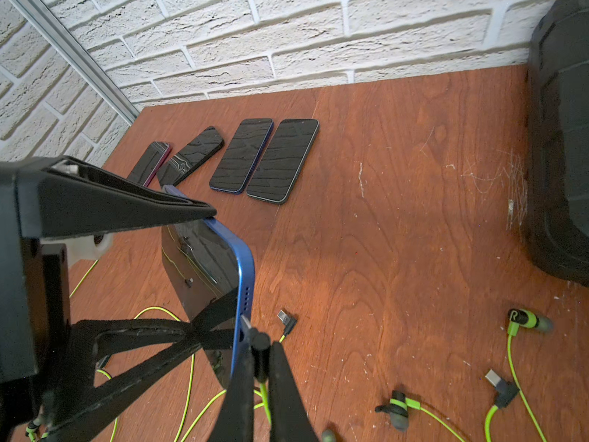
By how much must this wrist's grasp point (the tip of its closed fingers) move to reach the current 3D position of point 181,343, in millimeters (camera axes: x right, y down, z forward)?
(-58, 20, 50)

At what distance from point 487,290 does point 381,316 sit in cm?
9.0

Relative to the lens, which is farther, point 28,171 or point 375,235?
point 375,235

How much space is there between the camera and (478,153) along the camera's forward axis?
0.995ft

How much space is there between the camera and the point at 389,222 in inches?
11.56

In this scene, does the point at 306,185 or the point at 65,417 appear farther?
the point at 306,185

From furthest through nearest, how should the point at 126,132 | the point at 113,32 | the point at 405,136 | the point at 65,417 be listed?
the point at 126,132 > the point at 113,32 > the point at 405,136 > the point at 65,417

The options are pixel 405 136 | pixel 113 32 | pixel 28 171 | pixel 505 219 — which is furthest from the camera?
pixel 113 32

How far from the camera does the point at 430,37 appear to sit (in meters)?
0.351

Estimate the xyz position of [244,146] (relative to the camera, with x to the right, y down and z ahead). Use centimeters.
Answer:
(-8.9, -12.1, 41.9)

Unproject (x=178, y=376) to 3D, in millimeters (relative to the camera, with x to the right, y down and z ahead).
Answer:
(-134, 166, 272)

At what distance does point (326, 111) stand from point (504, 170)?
0.778 ft

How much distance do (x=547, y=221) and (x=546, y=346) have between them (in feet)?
0.289

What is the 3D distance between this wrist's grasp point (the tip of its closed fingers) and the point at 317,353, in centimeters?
17.3

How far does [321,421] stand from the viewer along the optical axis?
0.224m

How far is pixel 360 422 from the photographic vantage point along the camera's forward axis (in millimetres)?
218

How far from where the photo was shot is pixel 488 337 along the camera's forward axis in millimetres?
226

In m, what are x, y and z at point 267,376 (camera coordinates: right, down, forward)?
(-0.009, 0.044, 0.076)

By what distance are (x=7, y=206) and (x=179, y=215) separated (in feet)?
0.197

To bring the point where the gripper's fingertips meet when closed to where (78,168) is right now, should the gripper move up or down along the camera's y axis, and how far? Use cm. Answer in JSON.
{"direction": "up", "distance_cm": 7.2}

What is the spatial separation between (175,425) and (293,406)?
0.889 ft

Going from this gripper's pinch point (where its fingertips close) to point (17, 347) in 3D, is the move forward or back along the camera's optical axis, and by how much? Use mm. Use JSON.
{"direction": "back", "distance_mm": 20}

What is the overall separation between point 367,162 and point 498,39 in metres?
0.203

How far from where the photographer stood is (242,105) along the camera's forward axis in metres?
0.491

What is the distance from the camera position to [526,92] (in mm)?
323

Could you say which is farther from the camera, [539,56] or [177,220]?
[539,56]

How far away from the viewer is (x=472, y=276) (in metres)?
0.248
